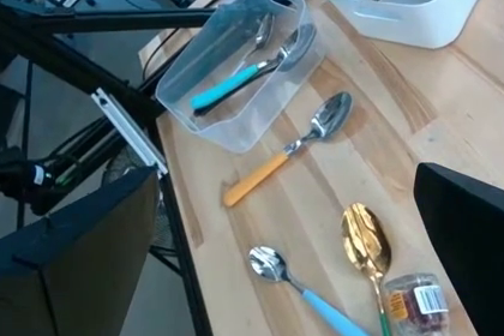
With x increasing rightward in the image, would sorting the list [the handle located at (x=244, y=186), the spice jar] by ascending x leave it unchanged?
(A) no
(B) yes
-> B
If a sensor reports each object's distance from the lens in meters, which reading would be higher, the spice jar or the handle?
(A) the handle
(B) the spice jar
-> A
As the camera sees it, are both 'the gripper isn't right of the spice jar' and 'the spice jar isn't left of the gripper' true?
(A) no
(B) yes
-> B
Would it be accurate to say the spice jar is farther from the camera than the handle?
(A) yes
(B) no
-> B
